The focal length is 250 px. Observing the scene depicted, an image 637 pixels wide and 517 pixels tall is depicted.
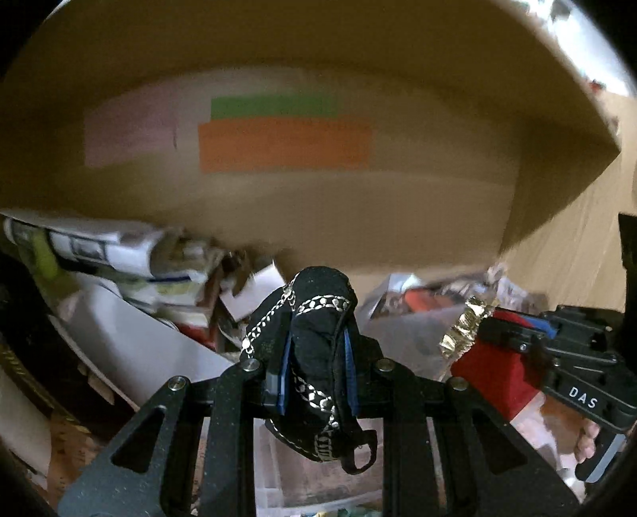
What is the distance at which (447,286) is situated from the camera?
41.8 cm

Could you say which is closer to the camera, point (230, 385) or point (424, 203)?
point (230, 385)

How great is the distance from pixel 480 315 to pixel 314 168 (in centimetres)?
23.2

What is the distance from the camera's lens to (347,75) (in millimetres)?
224

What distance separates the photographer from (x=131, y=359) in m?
0.157

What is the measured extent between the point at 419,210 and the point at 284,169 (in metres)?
0.199

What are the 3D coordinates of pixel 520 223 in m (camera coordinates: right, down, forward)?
(0.382, -0.063, 0.342)

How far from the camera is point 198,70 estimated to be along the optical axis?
0.187 m

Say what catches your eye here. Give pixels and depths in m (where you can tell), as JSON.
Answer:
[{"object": "cardboard box wall", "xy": [318, 199], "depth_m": 0.295}, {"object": "red pouch", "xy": [490, 370]}]

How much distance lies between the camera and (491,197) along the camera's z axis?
1.121ft

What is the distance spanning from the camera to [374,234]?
335 mm

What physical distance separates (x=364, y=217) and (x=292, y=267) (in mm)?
118

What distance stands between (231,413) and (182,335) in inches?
7.25

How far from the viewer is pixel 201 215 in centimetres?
27.3

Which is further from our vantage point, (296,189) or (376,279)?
(376,279)

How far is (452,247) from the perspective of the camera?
37.6cm

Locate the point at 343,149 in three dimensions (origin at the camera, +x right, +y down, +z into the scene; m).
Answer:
(0.030, -0.128, 0.271)
